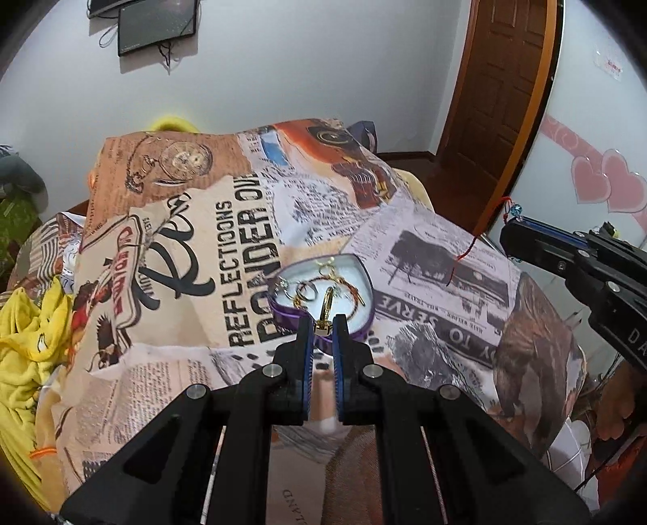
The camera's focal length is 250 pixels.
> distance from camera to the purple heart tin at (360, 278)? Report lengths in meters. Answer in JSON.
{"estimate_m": 0.243}
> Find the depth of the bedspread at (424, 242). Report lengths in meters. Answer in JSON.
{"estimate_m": 0.320}
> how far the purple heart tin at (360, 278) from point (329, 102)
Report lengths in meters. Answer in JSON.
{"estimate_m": 1.482}
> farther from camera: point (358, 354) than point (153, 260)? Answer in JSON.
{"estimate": false}
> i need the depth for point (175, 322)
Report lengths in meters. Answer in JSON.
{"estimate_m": 0.203}
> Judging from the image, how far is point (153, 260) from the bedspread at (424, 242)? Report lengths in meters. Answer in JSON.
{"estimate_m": 0.345}
